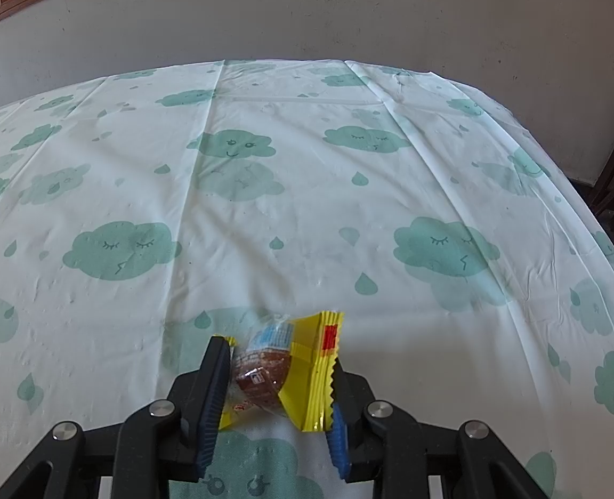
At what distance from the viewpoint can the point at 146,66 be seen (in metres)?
0.890

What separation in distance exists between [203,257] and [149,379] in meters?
0.067

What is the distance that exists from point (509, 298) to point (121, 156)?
11.15 inches

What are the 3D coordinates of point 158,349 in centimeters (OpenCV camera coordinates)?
(-6.2, 4.2, 12.3)

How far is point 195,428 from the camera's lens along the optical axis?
67mm

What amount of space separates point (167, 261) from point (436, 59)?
1.192 meters

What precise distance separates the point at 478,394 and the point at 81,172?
291 mm

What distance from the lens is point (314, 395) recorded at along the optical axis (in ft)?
0.286

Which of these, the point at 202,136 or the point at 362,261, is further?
the point at 202,136

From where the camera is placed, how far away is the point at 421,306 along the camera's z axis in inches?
5.92

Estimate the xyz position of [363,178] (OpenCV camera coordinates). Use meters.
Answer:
(0.039, -0.048, 0.216)

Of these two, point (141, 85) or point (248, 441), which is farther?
point (141, 85)

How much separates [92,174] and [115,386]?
170 mm

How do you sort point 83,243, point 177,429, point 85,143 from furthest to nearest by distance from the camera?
point 85,143
point 83,243
point 177,429

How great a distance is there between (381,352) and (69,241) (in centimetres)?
18.1

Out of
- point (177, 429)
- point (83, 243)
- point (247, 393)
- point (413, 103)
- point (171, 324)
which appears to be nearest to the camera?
point (177, 429)

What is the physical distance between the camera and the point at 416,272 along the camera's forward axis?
165mm

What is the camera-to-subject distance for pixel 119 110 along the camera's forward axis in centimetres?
28.0

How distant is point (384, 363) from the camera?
13.0 centimetres

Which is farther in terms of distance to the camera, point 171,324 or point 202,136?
point 202,136

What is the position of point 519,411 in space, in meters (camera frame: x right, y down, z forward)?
(0.102, 0.072, 0.115)

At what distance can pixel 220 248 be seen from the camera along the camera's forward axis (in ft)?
0.537

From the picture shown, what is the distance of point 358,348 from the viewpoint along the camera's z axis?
134mm
